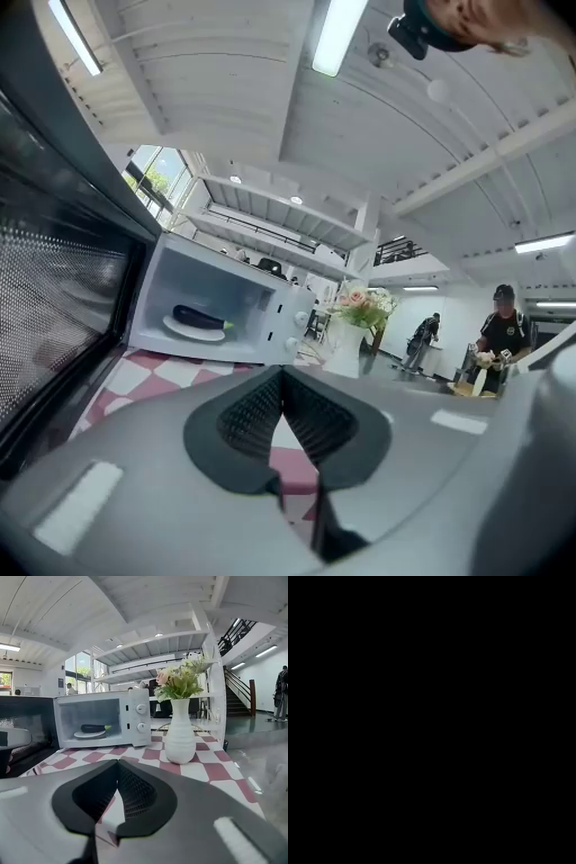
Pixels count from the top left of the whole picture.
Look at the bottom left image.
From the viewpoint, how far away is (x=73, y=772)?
6.5 centimetres

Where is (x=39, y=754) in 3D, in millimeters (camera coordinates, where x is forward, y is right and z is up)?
(236, -350, -132)

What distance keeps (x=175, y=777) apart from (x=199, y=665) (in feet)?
0.873

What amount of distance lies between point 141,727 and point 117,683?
191.4 centimetres

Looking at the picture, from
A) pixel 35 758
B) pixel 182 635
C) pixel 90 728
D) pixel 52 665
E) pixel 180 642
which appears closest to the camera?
pixel 35 758

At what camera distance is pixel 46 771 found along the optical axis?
22.0cm

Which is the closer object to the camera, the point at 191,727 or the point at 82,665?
the point at 191,727

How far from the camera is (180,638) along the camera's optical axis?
1233 millimetres

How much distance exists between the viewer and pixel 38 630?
0.997 meters

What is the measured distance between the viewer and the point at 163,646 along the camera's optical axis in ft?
4.690

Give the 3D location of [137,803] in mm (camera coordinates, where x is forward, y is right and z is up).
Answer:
(79, -2, -73)

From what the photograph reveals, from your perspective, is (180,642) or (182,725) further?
(180,642)

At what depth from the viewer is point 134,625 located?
5.479ft

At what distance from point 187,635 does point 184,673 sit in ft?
4.696

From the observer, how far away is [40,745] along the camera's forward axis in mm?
247

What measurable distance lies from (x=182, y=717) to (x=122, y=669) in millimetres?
2056

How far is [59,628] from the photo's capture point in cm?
126.2
